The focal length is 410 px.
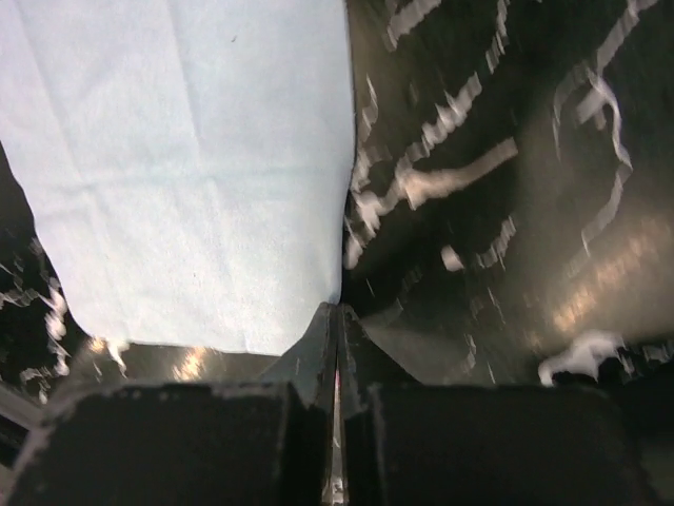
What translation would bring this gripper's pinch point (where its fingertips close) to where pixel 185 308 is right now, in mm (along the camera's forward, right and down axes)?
(20, -62, 1)

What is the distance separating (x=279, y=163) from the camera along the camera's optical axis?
13.4 cm

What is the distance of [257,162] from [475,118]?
0.225 feet

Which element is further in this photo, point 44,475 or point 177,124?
point 177,124

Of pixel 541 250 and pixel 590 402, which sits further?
pixel 541 250

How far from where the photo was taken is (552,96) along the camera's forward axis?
109 mm

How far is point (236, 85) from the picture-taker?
127mm

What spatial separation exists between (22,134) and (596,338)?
0.713 ft

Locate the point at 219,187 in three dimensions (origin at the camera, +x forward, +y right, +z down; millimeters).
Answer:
(142, -42, -24)

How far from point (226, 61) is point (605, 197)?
118mm

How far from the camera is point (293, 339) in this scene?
0.16 metres

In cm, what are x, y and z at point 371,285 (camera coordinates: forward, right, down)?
(14.4, 1.0, 1.0)

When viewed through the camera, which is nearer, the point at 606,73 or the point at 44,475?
the point at 44,475

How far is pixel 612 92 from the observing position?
0.10 metres

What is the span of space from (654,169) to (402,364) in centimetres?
9.9

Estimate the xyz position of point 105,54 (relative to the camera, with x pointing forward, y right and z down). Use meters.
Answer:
(0.134, -0.077, -0.067)

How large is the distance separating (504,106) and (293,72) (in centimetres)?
6.1

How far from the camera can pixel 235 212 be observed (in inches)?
5.70

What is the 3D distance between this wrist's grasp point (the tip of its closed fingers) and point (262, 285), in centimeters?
3.0

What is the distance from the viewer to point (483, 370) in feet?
0.48

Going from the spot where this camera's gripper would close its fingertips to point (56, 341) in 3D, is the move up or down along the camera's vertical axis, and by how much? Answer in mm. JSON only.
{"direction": "down", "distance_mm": 21}

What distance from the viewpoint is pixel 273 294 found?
15.5 centimetres

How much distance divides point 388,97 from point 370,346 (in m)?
0.07

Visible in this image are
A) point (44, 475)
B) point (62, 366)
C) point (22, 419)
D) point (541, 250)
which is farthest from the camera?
point (22, 419)

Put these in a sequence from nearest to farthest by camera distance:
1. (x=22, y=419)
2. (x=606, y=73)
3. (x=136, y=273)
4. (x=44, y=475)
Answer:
(x=44, y=475) < (x=606, y=73) < (x=136, y=273) < (x=22, y=419)

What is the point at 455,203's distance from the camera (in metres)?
0.13

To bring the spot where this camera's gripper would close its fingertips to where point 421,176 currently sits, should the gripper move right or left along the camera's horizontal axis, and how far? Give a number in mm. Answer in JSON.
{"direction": "right", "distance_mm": 26}
